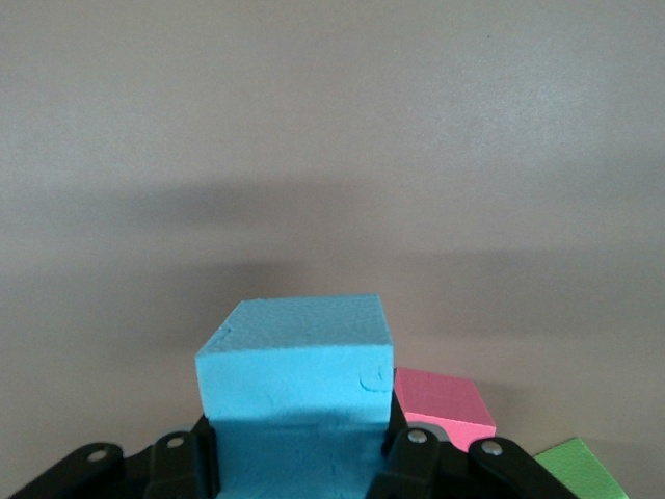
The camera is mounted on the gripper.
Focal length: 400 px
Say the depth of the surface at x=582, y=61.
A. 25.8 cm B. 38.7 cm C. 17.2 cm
A

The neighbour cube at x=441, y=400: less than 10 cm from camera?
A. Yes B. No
B

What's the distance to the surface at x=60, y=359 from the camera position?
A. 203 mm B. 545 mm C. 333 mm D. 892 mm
C

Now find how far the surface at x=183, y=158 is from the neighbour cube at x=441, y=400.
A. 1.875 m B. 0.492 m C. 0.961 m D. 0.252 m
D

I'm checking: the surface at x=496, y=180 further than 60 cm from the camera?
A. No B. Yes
A

